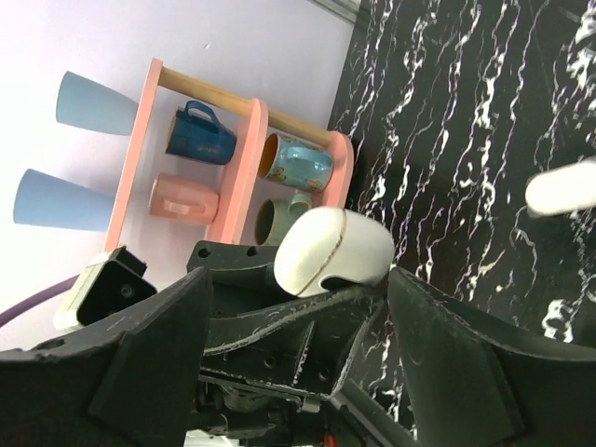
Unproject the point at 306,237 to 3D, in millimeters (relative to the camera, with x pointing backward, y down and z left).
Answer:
(-144, 4, -2)

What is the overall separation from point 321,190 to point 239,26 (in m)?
0.372

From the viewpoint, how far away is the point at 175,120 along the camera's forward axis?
0.590 metres

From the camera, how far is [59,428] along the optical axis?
60 mm

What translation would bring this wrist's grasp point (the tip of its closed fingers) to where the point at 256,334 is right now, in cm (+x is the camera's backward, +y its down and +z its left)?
(-2.4, 3.2, 2.0)

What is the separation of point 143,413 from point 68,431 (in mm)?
25

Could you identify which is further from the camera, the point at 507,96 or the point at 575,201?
the point at 507,96

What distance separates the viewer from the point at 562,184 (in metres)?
0.316

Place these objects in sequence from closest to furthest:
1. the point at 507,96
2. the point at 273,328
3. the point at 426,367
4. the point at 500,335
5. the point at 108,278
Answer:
the point at 500,335, the point at 426,367, the point at 273,328, the point at 108,278, the point at 507,96

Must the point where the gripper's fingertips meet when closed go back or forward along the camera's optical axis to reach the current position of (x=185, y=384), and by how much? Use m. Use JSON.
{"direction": "back", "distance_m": 0.035}

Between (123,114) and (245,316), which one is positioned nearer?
(245,316)

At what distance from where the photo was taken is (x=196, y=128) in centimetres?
60.6

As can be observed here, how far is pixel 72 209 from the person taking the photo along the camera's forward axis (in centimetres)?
56.4

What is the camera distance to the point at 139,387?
0.273 feet

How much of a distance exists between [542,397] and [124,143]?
73.3 cm

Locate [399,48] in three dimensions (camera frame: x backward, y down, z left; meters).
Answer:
(-0.616, -0.304, -0.166)

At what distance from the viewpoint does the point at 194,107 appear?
58.4cm

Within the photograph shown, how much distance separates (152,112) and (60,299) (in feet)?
1.249

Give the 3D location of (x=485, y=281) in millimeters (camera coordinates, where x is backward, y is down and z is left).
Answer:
(-384, 57, -195)

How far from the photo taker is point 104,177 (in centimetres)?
66.0

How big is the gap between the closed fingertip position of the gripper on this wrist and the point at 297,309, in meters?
0.024

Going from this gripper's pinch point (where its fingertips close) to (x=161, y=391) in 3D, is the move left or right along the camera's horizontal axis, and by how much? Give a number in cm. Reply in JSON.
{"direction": "left", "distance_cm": 3.5}

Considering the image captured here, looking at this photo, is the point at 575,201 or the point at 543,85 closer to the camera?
the point at 575,201

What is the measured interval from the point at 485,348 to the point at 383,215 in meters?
0.499

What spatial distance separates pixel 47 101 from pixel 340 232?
0.678 meters

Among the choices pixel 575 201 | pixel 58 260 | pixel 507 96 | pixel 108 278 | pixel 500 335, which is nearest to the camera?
pixel 500 335

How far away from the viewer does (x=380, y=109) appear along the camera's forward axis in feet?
2.055
